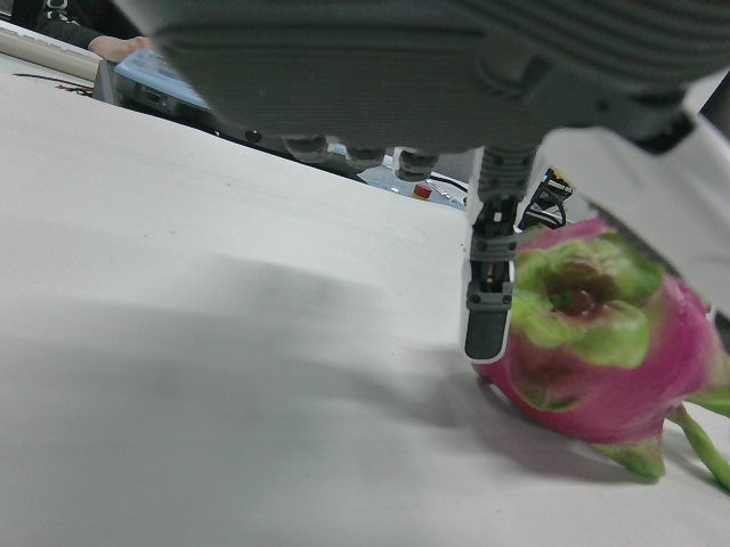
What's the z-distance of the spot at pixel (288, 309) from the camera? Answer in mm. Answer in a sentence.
In this image, the depth of the spot at pixel (288, 309) is roughly 270 mm.
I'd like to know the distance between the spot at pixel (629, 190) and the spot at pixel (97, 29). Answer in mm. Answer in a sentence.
The spot at pixel (97, 29) lies at a distance from the spot at pixel (629, 190) of about 1323 mm.
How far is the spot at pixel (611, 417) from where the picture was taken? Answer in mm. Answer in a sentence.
The z-distance from the camera to the spot at pixel (611, 417) is 226 mm.
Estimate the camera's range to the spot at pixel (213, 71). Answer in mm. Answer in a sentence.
The distance from the camera to the spot at pixel (213, 71) comes out to 81 mm.
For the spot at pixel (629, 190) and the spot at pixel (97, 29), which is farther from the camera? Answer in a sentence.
Looking at the spot at pixel (629, 190) and the spot at pixel (97, 29), the one further back is the spot at pixel (97, 29).
